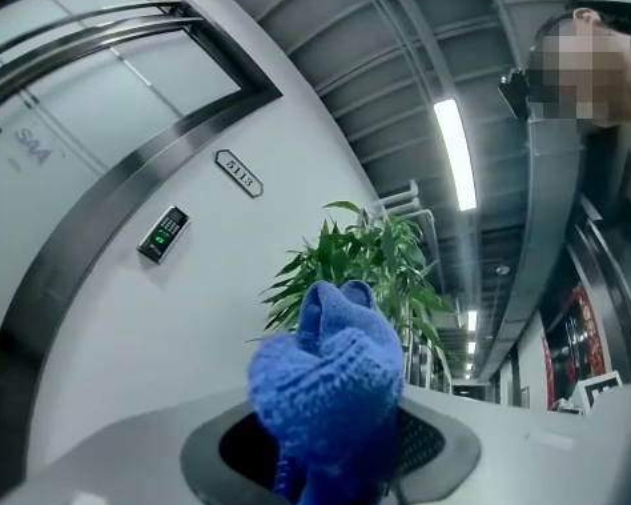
Q1. Is pixel (260, 105) less than 8ft from the camera? Yes or no?
A1. yes

Q2. Could you estimate how far the plant at (368, 260) is from the camera (feet)?
A2. 2.1ft

Q3. Does pixel (502, 301) lie beyond 20ft of the camera? Yes or no?
A3. no

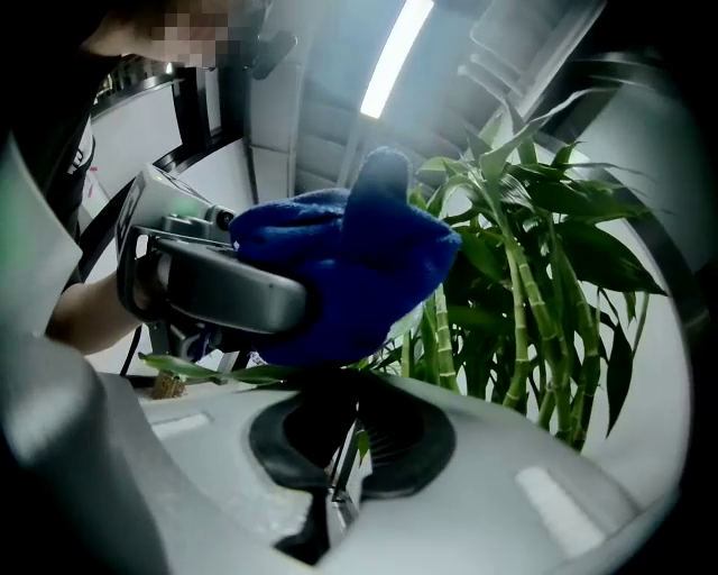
Q4. Is pixel (438, 142) less than 9ft from the camera? Yes or no?
A4. yes

Q5. Could you estimate how far pixel (250, 225) is from the camera (feet)?
A5. 0.3ft

Q6. Does pixel (361, 139) lie beyond 11ft of the camera? Yes or no?
A6. no

